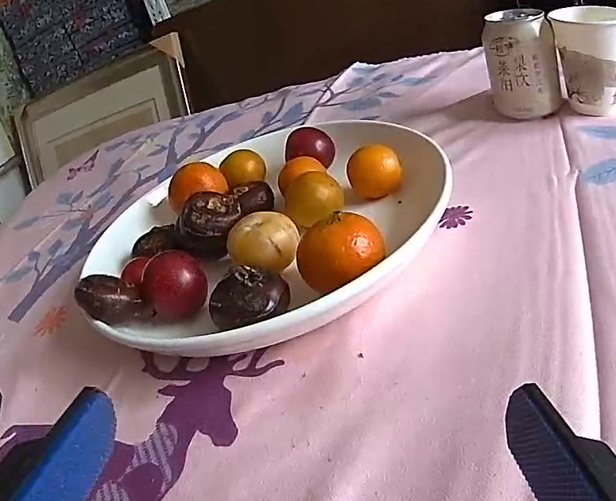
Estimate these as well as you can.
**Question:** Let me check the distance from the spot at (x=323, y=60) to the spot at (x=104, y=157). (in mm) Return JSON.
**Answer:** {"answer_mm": 689}

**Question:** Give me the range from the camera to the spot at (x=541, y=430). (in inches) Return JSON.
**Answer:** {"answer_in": 3.5}

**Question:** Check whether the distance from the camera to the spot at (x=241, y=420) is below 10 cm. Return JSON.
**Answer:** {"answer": false}

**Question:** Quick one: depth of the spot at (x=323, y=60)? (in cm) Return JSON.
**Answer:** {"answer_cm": 116.2}

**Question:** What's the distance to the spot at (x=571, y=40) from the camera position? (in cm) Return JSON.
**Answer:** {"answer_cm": 32.4}

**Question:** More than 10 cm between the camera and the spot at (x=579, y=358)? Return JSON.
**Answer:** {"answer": true}

